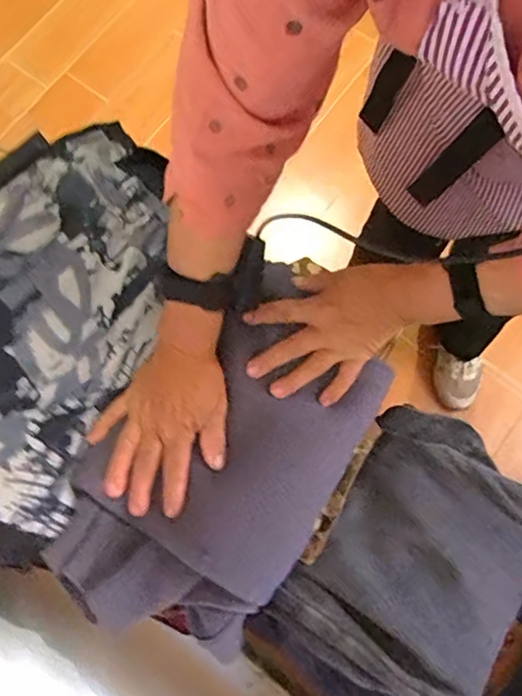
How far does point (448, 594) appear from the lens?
0.531 meters

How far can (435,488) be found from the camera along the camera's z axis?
1.881 ft

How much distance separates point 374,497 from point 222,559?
0.169m

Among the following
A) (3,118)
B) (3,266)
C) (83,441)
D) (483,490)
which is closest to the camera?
(3,266)

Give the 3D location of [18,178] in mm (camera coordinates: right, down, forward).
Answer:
(-219, -152, 481)

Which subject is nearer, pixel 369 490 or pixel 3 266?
pixel 3 266

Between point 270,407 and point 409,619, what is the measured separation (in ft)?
0.750

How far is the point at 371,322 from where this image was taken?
0.511m

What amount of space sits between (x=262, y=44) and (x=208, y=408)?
12.08 inches

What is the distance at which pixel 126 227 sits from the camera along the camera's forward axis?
536mm

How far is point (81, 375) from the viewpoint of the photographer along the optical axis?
0.505m

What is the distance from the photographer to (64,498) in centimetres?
49.9

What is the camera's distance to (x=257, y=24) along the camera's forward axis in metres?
0.286

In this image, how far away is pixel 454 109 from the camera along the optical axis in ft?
1.745

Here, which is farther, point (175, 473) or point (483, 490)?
point (483, 490)

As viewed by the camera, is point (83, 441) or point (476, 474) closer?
point (83, 441)

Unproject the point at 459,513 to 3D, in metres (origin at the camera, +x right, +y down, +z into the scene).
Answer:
(0.193, 0.162, 0.565)

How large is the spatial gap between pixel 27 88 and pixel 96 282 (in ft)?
3.915

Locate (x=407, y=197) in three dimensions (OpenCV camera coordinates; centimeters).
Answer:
(17.4, -18.0, 67.9)

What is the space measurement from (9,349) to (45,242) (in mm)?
102

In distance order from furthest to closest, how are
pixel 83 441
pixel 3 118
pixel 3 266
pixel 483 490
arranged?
pixel 3 118 → pixel 483 490 → pixel 83 441 → pixel 3 266

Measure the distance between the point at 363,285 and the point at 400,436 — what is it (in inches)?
7.12

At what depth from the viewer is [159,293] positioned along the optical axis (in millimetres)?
542
